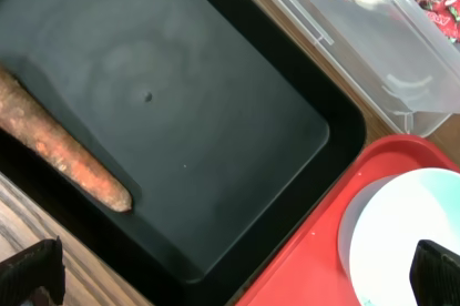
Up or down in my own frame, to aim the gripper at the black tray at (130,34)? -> Move the gripper up.
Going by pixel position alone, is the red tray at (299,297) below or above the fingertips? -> The red tray at (299,297) appears below the fingertips in the image.
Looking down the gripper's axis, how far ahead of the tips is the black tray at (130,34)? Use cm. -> About 19.3 centimeters along the axis.
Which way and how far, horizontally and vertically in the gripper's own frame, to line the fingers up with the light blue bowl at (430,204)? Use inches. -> It's 6.1 inches right and 4.2 inches down.
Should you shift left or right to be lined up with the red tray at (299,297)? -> Right, as far as I can tell.
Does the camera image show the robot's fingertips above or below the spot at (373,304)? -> In the camera image, the robot's fingertips are above the spot at (373,304).
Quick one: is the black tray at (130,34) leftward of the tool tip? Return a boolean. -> True
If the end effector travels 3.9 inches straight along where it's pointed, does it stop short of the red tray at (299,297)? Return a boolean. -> True
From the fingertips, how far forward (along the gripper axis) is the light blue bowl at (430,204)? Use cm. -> The light blue bowl at (430,204): 16.3 centimeters.
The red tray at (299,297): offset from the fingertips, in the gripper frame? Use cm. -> Move 4.8 centimeters right, 16.8 centimeters down and 12.4 centimeters forward.
